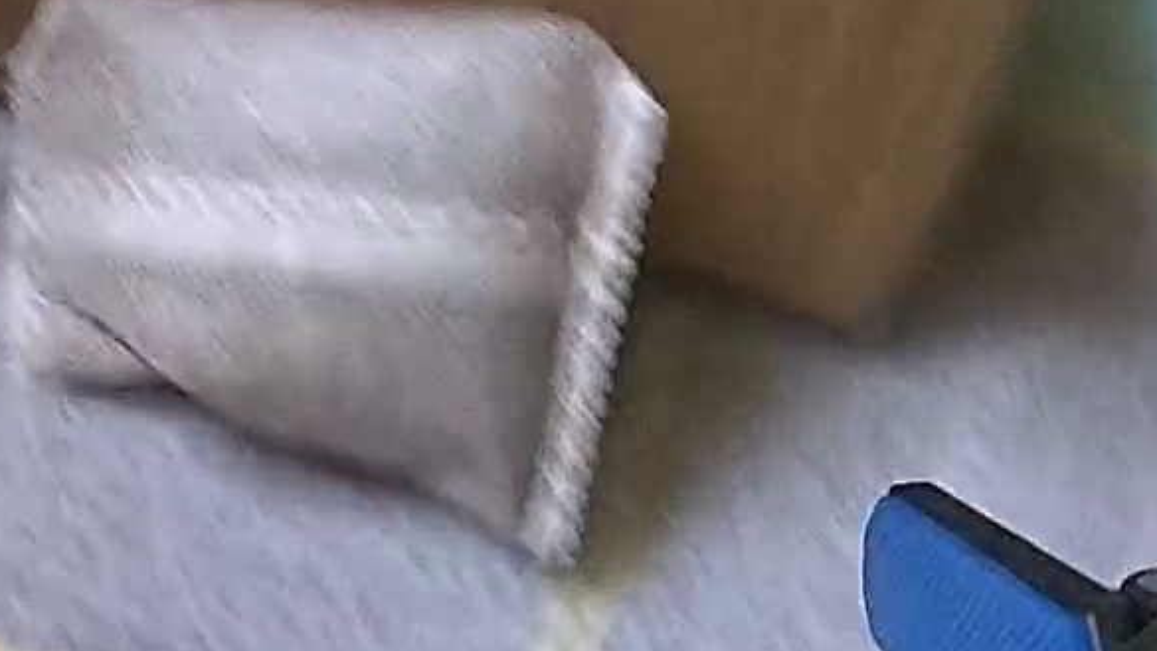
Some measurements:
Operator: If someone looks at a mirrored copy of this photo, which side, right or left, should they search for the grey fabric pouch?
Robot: right
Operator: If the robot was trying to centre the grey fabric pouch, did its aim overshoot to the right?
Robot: yes
